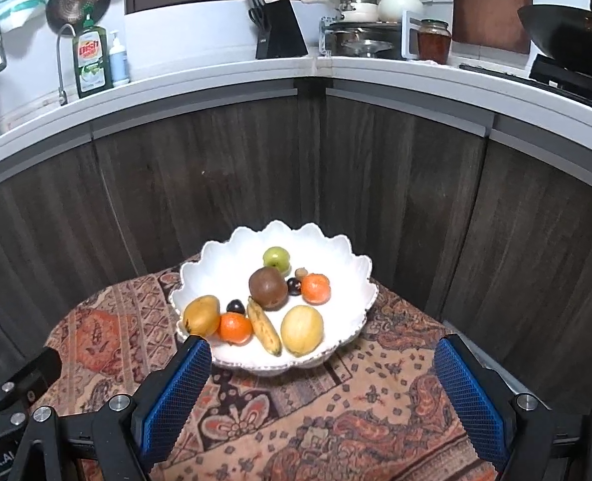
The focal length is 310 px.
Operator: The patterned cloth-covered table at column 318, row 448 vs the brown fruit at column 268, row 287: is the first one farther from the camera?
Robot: no
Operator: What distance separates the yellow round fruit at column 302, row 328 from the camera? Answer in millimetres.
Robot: Looks like 368 millimetres.
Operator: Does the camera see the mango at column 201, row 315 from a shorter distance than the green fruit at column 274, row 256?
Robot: yes
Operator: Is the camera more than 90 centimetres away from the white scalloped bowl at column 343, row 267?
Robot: no
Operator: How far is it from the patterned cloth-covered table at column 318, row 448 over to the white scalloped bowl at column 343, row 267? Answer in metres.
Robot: Estimated: 0.269 metres.
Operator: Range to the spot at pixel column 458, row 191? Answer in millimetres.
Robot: I'd estimate 370 millimetres.
